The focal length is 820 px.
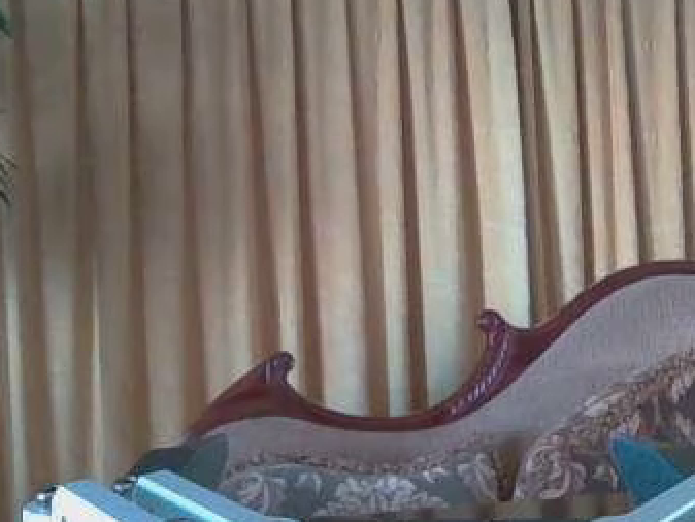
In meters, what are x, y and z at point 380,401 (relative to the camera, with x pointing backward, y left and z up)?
(-2.660, -0.109, -0.460)

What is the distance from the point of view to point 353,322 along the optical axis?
266.2 centimetres

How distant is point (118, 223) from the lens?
264.5cm

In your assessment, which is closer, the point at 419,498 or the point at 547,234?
the point at 419,498

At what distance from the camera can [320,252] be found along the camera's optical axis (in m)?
2.68

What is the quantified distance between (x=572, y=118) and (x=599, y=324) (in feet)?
2.94

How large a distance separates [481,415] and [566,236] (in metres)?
0.88

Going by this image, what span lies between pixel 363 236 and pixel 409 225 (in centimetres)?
15.6

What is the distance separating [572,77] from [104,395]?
1886 mm

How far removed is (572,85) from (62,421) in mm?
2024

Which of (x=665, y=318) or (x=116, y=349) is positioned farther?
(x=116, y=349)

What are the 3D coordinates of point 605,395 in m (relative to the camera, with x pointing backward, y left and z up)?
(-1.966, -0.633, -0.329)

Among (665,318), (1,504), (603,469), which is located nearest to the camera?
(603,469)

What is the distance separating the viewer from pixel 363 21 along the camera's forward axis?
270.3cm

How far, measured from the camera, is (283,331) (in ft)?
8.76

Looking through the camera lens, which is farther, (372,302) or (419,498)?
(372,302)

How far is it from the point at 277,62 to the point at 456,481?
4.902 ft

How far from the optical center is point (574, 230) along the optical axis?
274.6cm

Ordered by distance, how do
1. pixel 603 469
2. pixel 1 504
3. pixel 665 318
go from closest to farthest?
1. pixel 603 469
2. pixel 665 318
3. pixel 1 504

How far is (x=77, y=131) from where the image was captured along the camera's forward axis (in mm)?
2641

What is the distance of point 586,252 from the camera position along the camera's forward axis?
9.113 ft

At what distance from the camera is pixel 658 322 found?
2116mm

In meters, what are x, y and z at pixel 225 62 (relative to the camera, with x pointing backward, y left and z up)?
(-2.675, 0.396, 0.648)
